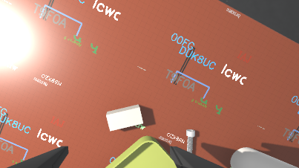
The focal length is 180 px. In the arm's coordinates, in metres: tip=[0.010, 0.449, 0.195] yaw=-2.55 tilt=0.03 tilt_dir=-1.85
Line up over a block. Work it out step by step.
Block: at (124, 117)
Going straight down, the gripper lands at: (120, 106)
Offset right in the picture: about 0.006 m
Offset up in the picture: about -0.014 m
Picture right, in the arm's axes = (cos(yaw), sin(yaw)) = (cos(-2.55), sin(-2.55)) = (-0.830, -0.558)
Picture up, in the arm's axes = (-sin(yaw), cos(yaw)) = (0.558, -0.830)
Move = offset right * picture right + offset up * picture up = 0.006 * (-0.830, -0.558) + (-0.014) * (0.558, -0.830) = (-0.013, 0.008) m
Target = tip + move = (0.010, 0.449) + (-0.013, 0.008) = (-0.003, 0.457) m
Length of the move = sqrt((-0.013)^2 + 0.008^2) = 0.015 m
Lined up before the move (within 0.02 m)? 0.015 < 0.02, so yes
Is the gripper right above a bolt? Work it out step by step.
Bolt: at (190, 139)
Going straight down, the gripper lands at: (120, 106)
Offset right in the picture: about 0.128 m
Offset up in the picture: about -0.060 m
Picture right, in the arm's axes = (cos(yaw), sin(yaw)) = (cos(-2.55), sin(-2.55)) = (-0.830, -0.558)
Picture up, in the arm's axes = (-sin(yaw), cos(yaw)) = (0.558, -0.830)
Move = offset right * picture right + offset up * picture up = 0.128 * (-0.830, -0.558) + (-0.060) * (0.558, -0.830) = (-0.140, -0.022) m
Target = tip + move = (0.010, 0.449) + (-0.140, -0.022) = (-0.130, 0.427) m
Length of the move = sqrt((-0.140)^2 + (-0.022)^2) = 0.142 m
Lined up (within 0.02 m)? 0.142 >= 0.02, so no
